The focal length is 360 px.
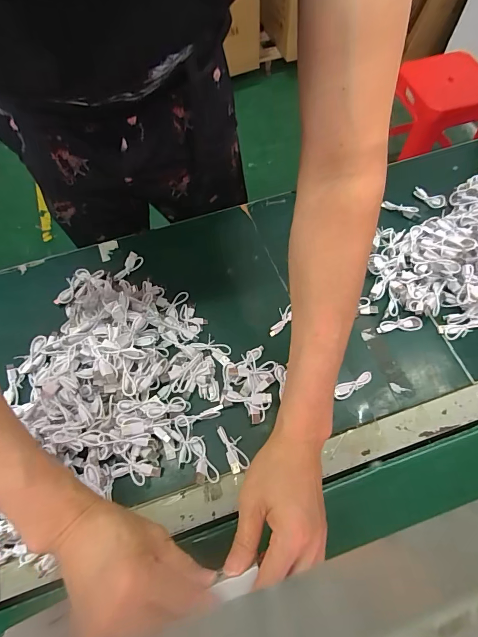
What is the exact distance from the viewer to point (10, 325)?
1.865 ft

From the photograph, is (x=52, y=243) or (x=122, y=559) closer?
(x=122, y=559)

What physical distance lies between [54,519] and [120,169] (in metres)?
0.513

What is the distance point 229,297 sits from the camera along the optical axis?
1.802ft

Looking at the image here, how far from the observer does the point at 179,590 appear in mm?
284

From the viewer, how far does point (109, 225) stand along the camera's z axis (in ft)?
2.219

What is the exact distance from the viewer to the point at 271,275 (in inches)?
22.11

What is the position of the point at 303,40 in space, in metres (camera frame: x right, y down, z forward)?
(0.046, -0.197, 0.257)

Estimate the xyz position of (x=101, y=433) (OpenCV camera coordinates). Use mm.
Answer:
(-162, 136, 426)

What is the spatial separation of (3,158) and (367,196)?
2.284 m

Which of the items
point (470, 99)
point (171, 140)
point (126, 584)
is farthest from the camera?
point (470, 99)

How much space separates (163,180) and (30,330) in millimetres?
332

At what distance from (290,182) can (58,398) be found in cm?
184.9

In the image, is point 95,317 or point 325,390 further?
point 95,317

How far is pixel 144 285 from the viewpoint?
537 mm

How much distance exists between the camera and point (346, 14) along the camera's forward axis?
227 millimetres

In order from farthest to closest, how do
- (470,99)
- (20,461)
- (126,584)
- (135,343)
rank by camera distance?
(470,99) → (135,343) → (20,461) → (126,584)

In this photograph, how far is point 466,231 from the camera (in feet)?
1.736

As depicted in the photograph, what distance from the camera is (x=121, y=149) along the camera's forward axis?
0.575 m

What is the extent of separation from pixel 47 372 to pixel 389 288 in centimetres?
49.9

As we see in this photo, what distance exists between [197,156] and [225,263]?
0.621 ft

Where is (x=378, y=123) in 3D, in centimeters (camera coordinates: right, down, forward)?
(11.3, -15.9, 29.5)
